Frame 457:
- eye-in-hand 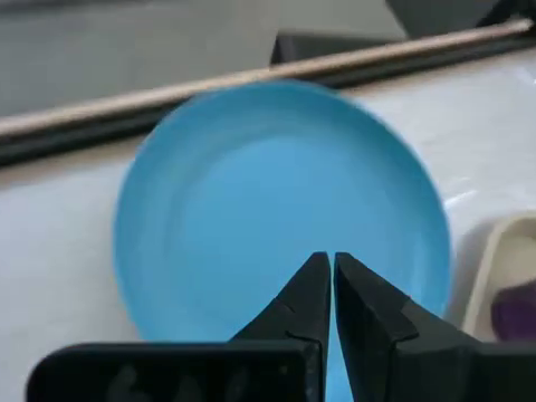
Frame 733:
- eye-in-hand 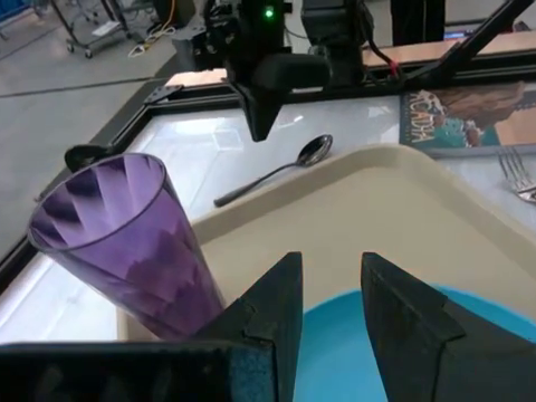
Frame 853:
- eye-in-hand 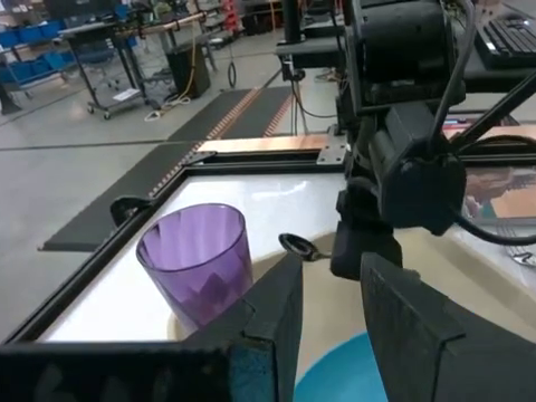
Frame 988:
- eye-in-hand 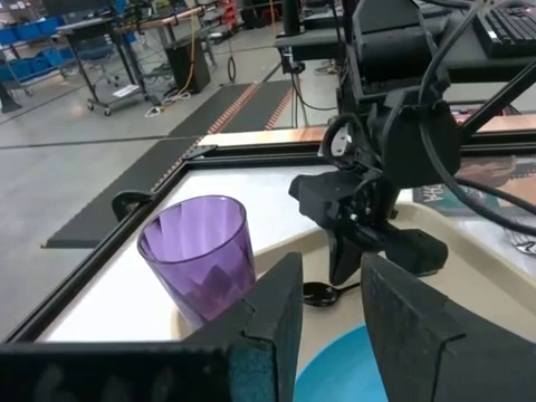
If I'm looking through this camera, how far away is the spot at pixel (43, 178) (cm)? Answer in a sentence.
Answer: Relative to the camera, the spot at pixel (43, 178) sits at a depth of 307 cm.
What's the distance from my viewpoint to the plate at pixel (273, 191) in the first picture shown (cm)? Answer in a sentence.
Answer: The plate at pixel (273, 191) in the first picture shown sits 31 cm from the camera.
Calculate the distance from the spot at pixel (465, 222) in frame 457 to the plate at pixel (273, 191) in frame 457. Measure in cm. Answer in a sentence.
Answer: A straight line from the spot at pixel (465, 222) in frame 457 to the plate at pixel (273, 191) in frame 457 would be 19 cm long.
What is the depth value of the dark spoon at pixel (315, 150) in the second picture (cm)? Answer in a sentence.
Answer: Seen from the camera, the dark spoon at pixel (315, 150) in the second picture lies at a depth of 49 cm.
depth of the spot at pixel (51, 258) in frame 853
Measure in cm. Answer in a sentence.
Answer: Relative to the camera, the spot at pixel (51, 258) in frame 853 sits at a depth of 210 cm.
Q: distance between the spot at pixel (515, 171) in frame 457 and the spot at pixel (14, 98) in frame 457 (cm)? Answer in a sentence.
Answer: The distance of the spot at pixel (515, 171) in frame 457 from the spot at pixel (14, 98) in frame 457 is about 138 cm.
